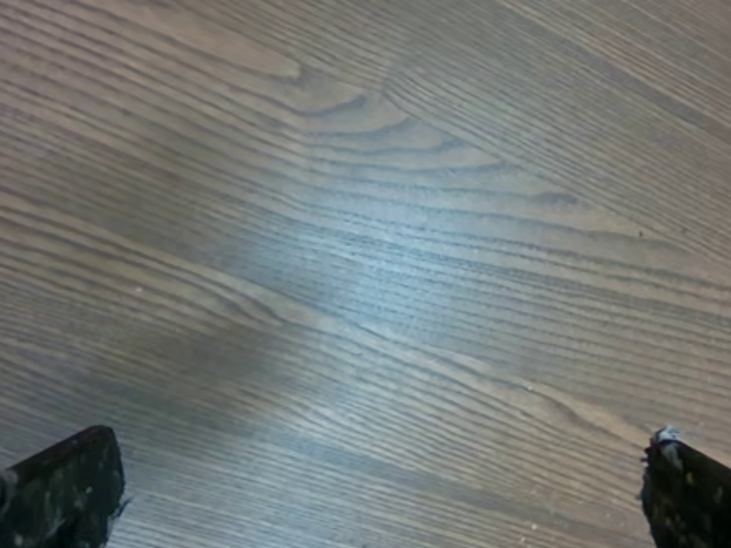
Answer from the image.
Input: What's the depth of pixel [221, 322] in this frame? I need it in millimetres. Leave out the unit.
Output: 293
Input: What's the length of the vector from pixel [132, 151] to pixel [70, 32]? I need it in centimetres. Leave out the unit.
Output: 6.6
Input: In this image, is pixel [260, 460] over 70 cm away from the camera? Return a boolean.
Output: false
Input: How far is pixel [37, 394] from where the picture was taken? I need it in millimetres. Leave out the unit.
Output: 274
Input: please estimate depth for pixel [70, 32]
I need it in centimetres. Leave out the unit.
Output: 27.7
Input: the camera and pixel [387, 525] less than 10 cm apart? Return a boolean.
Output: false
